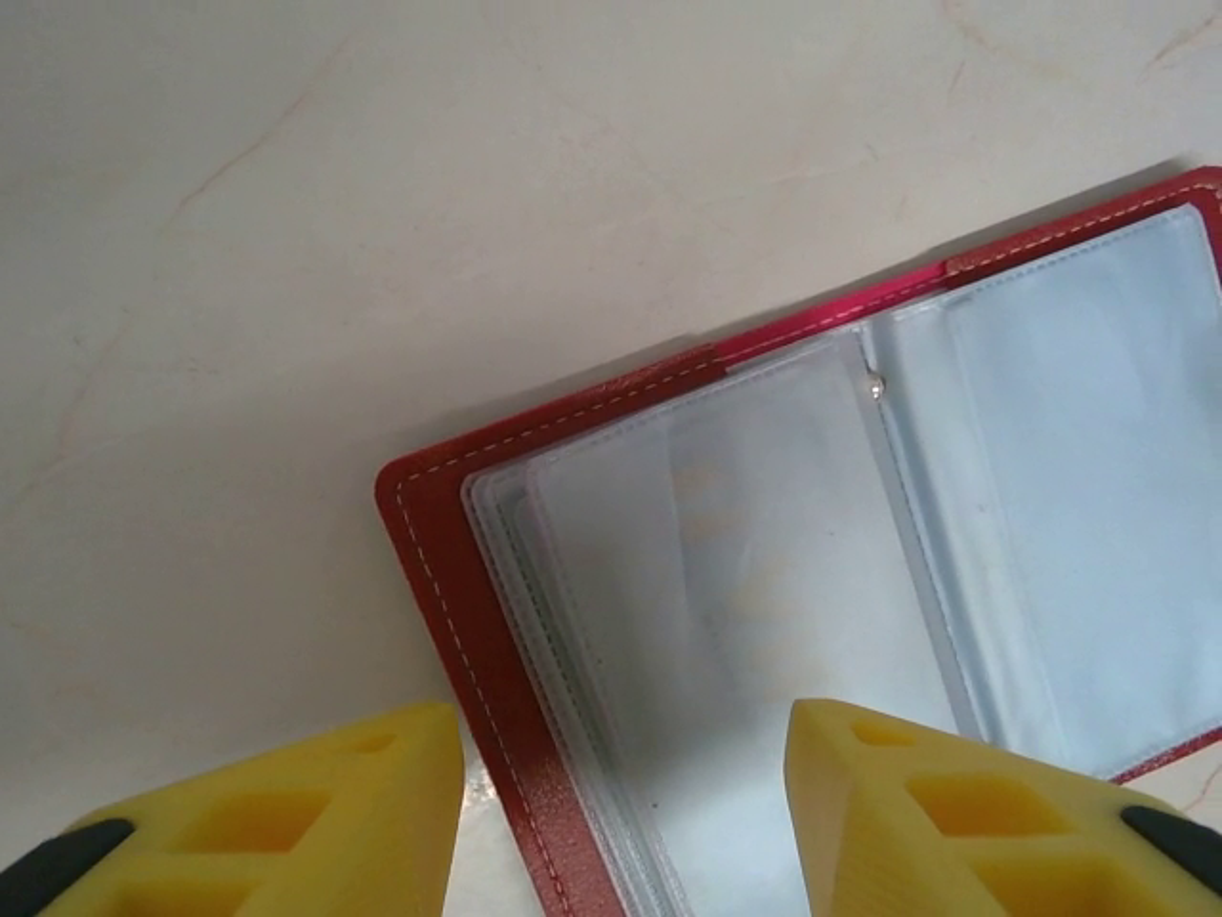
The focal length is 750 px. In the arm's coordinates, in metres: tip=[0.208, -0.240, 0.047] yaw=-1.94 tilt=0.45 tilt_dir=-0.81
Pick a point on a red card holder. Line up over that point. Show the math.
Red card holder: at (422, 507)
Going straight down, the gripper lands at: (588, 667)
Offset right in the image ≈ -0.026 m
Offset up in the image ≈ 0.026 m
Image right, in the arm's axes = (cos(yaw), sin(yaw)) = (cos(-1.94), sin(-1.94)) = (-0.361, -0.933)
Image up, in the arm's axes = (-sin(yaw), cos(yaw)) = (0.933, -0.361)
Move = offset right * image right + offset up * image up = -0.026 * (-0.361, -0.933) + 0.026 * (0.933, -0.361) = (0.034, 0.015) m
Target = tip + move = (0.208, -0.240) + (0.034, 0.015) = (0.242, -0.225) m
Distance to move = sqrt(0.034^2 + 0.015^2) = 0.037 m
Lined up already (within 0.02 m)? 0.037 >= 0.02, so no
